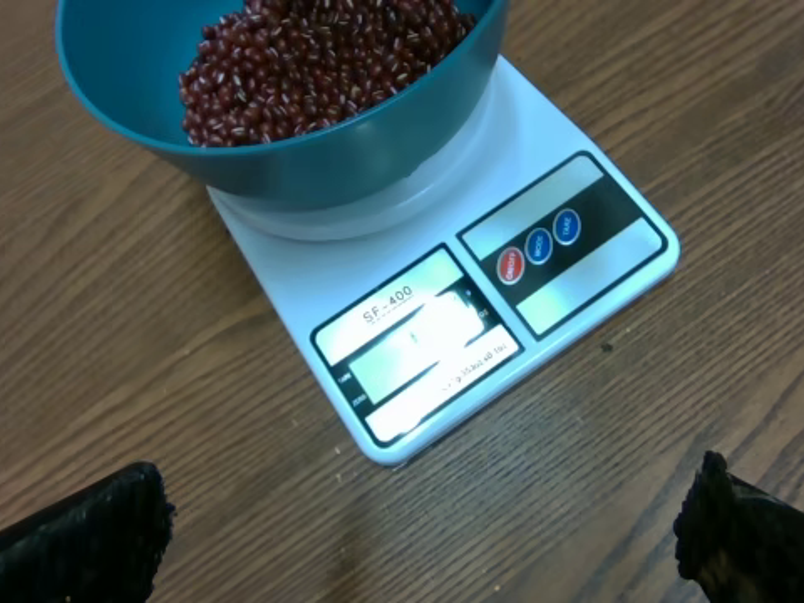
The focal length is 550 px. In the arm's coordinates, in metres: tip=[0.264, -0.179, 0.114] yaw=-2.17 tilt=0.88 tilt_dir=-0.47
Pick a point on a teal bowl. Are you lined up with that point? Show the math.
Teal bowl: at (129, 39)
Going straight down, the gripper lands at: (481, 519)
Gap right in the picture ≈ -0.131 m
Gap up in the picture ≈ 0.177 m
Picture right, in the arm's axes = (cos(yaw), sin(yaw)) = (cos(-2.17), sin(-2.17)) = (-0.564, -0.826)
Picture up, in the arm's axes = (-sin(yaw), cos(yaw)) = (0.826, -0.564)
Move = gap right · picture right + gap up · picture up = -0.131 · (-0.564, -0.826) + 0.177 · (0.826, -0.564) = (0.220, 0.008) m
Goal = tip + move = (0.264, -0.179) + (0.220, 0.008) = (0.484, -0.171) m
Distance to move = √(0.220² + 0.008²) = 0.220 m
Lined up (within 0.02 m)? 0.220 ≥ 0.02, so no
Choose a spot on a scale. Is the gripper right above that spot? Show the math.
Scale: at (439, 282)
Going straight down, the gripper lands at: (481, 519)
Gap right in the picture ≈ -0.013 m
Gap up in the picture ≈ 0.089 m
Picture right, in the arm's axes = (cos(yaw), sin(yaw)) = (cos(-2.17), sin(-2.17)) = (-0.564, -0.826)
Picture up, in the arm's axes = (-sin(yaw), cos(yaw)) = (0.826, -0.564)
Move = gap right · picture right + gap up · picture up = -0.013 · (-0.564, -0.826) + 0.089 · (0.826, -0.564) = (0.081, -0.039) m
Goal = tip + move = (0.264, -0.179) + (0.081, -0.039) = (0.345, -0.218) m
Distance to move = √(0.081² + (-0.039)²) = 0.090 m
Lined up (within 0.02 m)? 0.090 ≥ 0.02, so no
